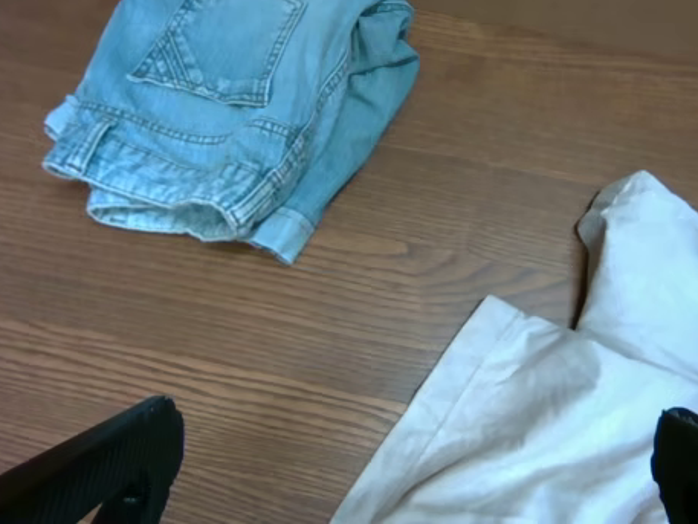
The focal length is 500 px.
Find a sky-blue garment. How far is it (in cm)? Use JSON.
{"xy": [217, 126], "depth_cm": 39.1}
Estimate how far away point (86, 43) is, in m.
0.46
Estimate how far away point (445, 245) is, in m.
0.41
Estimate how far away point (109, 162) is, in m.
0.36
